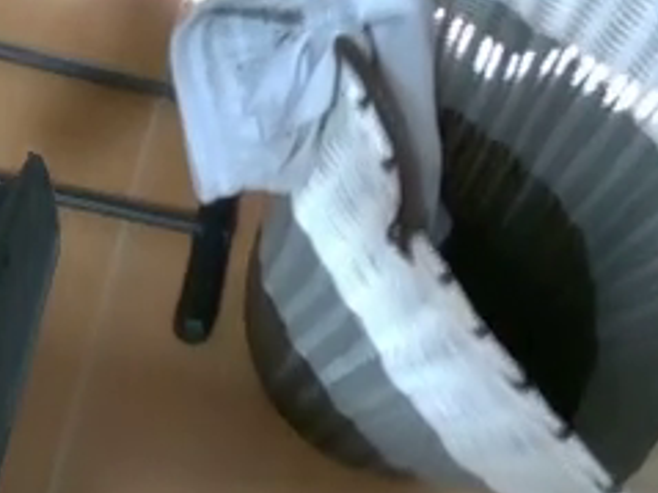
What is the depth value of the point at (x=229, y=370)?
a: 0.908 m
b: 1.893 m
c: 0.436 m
a

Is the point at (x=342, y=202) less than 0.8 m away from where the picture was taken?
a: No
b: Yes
b

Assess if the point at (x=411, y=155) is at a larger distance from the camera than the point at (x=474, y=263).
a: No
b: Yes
a

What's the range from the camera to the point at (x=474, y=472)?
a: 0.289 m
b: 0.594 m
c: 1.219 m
b

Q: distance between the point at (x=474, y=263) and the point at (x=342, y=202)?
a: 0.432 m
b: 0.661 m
a

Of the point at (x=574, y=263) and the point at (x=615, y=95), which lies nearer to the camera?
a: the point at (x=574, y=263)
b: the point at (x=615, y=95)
b

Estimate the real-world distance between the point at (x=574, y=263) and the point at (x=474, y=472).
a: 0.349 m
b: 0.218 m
a

